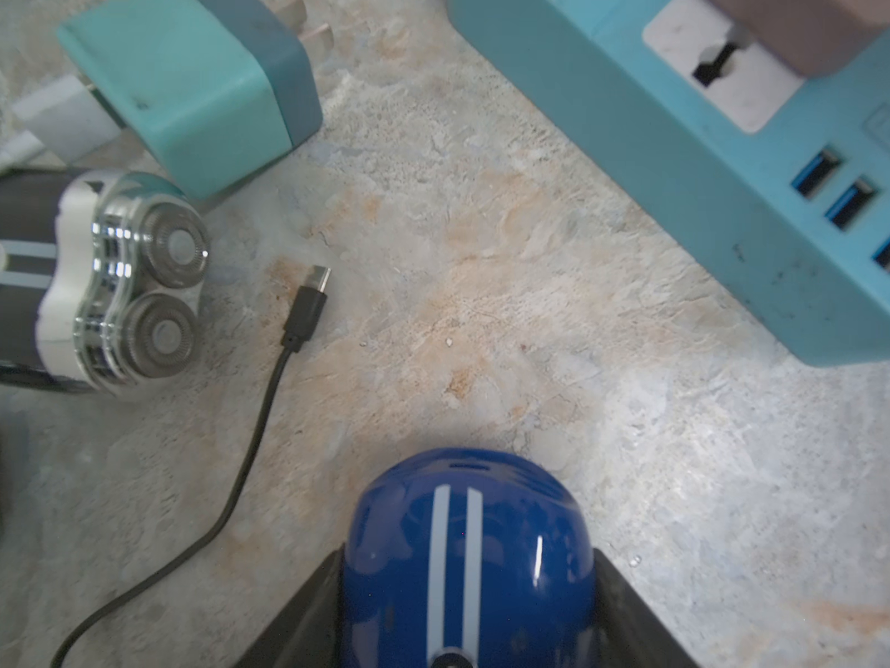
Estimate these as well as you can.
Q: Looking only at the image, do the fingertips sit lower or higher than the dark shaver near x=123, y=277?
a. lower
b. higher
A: a
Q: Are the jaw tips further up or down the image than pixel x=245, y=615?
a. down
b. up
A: b
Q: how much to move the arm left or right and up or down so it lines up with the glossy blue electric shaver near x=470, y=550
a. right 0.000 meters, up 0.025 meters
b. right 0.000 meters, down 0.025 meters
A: a
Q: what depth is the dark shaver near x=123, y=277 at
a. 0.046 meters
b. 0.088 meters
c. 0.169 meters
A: b
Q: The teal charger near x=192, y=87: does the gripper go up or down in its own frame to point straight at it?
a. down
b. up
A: b
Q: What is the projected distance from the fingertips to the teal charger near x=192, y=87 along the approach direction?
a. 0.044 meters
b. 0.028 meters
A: a
